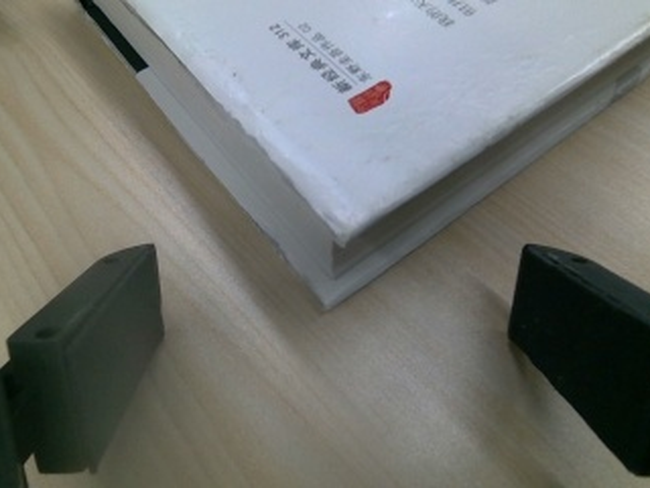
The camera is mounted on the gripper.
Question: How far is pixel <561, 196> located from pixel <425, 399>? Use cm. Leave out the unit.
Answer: 7.0

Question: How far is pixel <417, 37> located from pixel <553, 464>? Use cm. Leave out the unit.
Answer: 9.9

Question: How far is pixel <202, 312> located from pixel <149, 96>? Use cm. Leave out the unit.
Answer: 7.7

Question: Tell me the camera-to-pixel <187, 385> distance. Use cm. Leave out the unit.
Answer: 9.6

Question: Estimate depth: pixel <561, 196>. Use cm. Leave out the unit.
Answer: 12.6

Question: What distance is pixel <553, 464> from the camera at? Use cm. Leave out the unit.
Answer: 9.3

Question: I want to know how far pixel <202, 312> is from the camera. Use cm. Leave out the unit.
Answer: 10.4

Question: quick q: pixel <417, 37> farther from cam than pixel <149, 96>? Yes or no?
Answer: no

